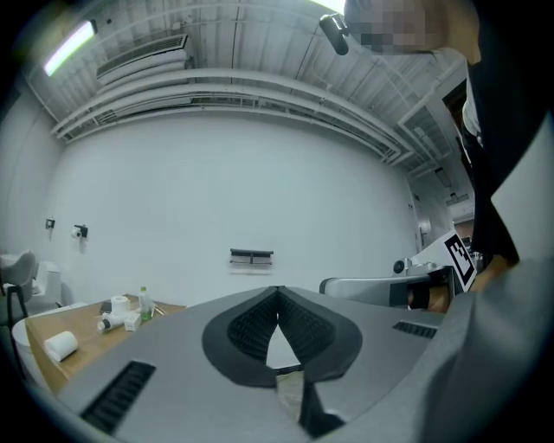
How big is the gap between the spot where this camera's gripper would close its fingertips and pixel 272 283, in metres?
0.891

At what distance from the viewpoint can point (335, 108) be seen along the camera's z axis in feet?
3.819

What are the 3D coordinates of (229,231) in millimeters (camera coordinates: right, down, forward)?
(-337, 66, 927)

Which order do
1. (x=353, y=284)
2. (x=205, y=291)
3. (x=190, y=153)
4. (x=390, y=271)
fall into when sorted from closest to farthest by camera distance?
(x=353, y=284)
(x=205, y=291)
(x=190, y=153)
(x=390, y=271)

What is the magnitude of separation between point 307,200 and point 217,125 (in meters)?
1.236

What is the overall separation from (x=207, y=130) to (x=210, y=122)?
0.456 ft

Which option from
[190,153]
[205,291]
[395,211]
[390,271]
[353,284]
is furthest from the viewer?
[395,211]

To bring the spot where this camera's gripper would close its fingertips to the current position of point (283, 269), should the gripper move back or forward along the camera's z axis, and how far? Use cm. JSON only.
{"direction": "forward", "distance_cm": 84.3}

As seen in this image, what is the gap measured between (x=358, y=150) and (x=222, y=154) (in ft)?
6.038

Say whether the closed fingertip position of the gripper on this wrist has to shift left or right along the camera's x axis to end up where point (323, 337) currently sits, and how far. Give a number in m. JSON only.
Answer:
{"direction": "right", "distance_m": 0.019}

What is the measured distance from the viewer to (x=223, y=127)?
3.762 ft

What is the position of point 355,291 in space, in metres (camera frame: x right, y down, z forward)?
(0.068, 0.059, 0.095)

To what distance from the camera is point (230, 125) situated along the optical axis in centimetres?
117.6

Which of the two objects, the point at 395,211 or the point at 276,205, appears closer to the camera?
the point at 276,205

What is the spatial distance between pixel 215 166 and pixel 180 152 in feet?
1.336

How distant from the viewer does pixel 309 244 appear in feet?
3.450

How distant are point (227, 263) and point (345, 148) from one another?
1.949 m

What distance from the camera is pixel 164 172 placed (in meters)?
0.899

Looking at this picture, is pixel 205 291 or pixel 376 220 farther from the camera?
pixel 376 220

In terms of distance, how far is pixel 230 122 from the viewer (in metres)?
1.186

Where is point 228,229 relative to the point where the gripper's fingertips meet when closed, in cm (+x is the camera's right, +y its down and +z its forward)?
(-35.8, 0.0, 81.8)

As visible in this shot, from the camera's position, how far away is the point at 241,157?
110.4 cm

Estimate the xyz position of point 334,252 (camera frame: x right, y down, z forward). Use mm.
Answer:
(520, 264, 1092)

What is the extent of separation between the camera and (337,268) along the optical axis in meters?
1.060

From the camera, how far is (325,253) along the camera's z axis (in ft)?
3.512

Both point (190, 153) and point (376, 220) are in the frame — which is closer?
point (190, 153)

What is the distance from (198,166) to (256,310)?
1242 millimetres
